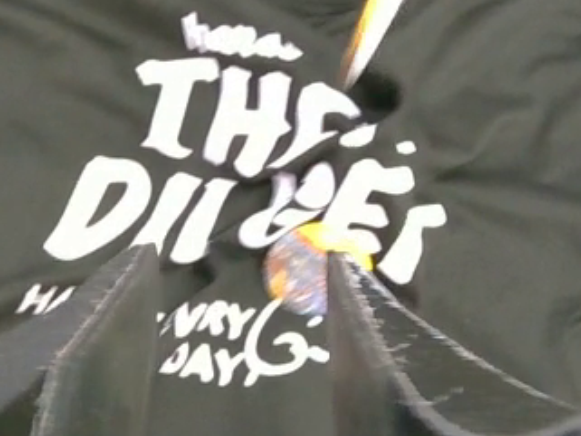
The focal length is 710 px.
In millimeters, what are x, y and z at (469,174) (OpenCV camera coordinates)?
(87, -22, 345)

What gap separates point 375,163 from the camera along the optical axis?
273mm

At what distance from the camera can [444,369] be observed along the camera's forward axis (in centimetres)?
8.7

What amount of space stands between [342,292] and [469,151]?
9.49 inches

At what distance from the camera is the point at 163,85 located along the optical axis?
1.029 ft

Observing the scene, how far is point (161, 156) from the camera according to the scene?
1.021ft

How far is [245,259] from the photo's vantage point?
30.0 cm

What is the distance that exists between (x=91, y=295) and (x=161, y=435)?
184 mm

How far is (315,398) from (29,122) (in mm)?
169

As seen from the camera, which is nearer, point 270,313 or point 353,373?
point 353,373

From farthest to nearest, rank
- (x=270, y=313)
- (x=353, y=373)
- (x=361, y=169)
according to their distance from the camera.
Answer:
(x=270, y=313), (x=361, y=169), (x=353, y=373)

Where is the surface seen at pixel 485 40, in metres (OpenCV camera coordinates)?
(0.103, -0.094, 0.366)

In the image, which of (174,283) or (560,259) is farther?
(560,259)

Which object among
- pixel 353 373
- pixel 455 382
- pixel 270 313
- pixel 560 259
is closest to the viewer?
pixel 455 382

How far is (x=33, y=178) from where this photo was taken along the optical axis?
295 mm

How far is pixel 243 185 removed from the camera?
30.9 cm

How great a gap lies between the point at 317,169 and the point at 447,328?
0.100 m

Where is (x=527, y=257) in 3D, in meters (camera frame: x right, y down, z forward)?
(0.112, 0.018, 0.339)

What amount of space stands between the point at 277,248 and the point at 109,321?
7.51 inches

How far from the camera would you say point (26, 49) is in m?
0.304

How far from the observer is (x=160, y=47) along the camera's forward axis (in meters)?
0.313

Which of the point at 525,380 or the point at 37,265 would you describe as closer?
the point at 37,265
